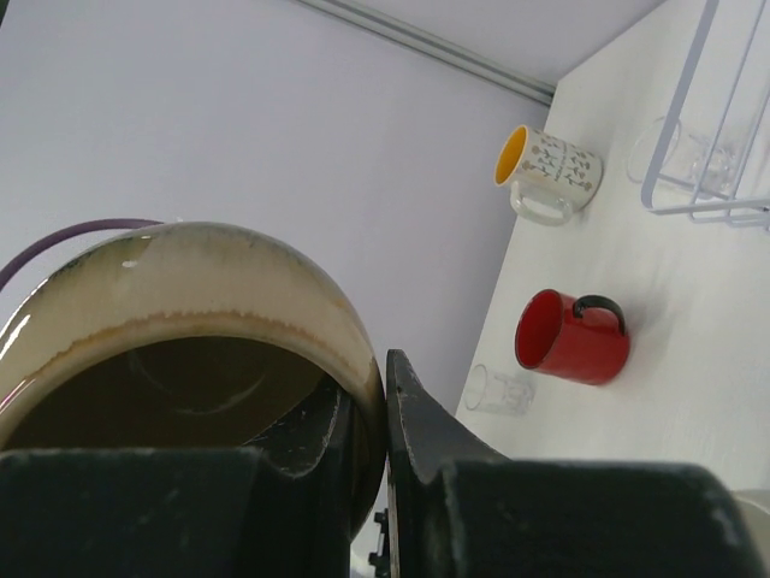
- How should the dish rack at column 720, row 72 be displaced, using the camera's left/right, up/down and forward/back directions, so that it sits where the white mug at column 549, row 171 is? Give it in inches.
= left: 5.1; down: 2.6; forward: 5.4
- To bring the red mug at column 570, row 337 to the tan mug at column 190, row 346, is the motion to the right or to the left in the image?
= left
- Is the measured width of the white mug at column 549, row 171 below 3 inches? True or false?
= False
- When the red mug at column 570, row 337 is the comparison point, does the tan mug at column 190, row 346 sit closer to the camera or farther from it?
= closer
- In the image, to move the tan mug at column 190, row 346 to the white mug at column 549, row 171, is the direction down or up?
= up
- To get to the white mug at column 549, row 171, what vertical direction in the photo does the red mug at column 570, row 337 need to move in?
= up
